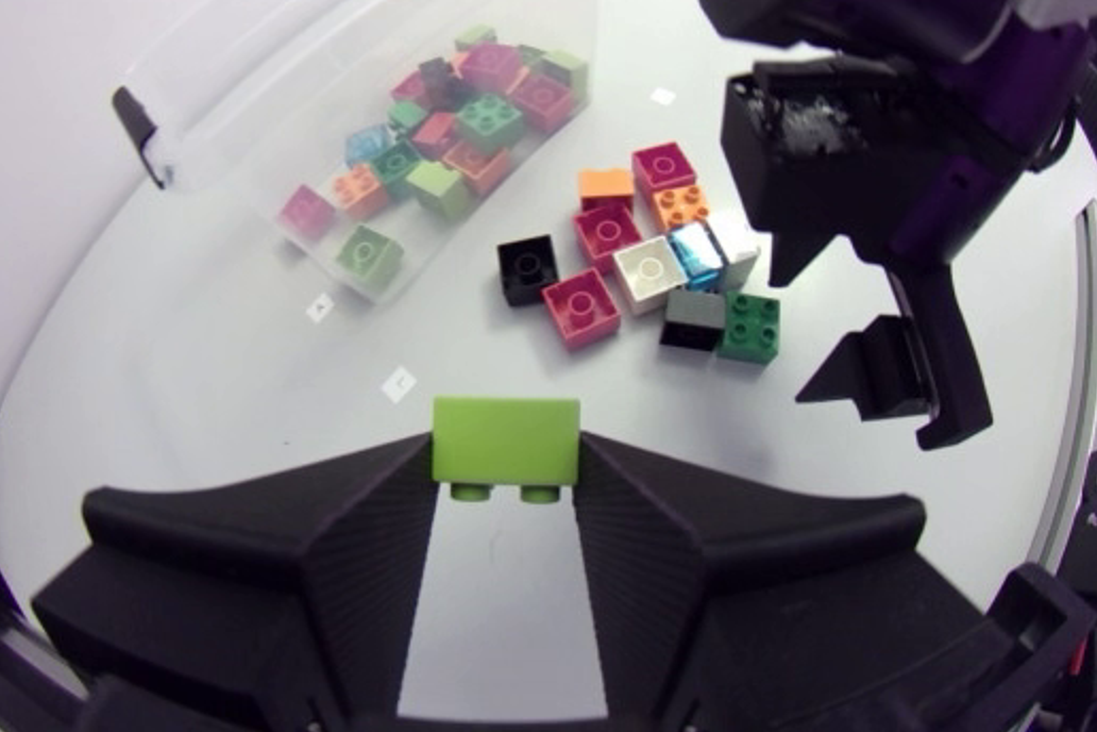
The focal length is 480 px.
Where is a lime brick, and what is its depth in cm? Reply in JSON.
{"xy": [504, 424], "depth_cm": 10.4}
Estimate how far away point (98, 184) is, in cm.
41.3
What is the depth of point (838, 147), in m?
0.094
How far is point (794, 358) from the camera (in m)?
0.233
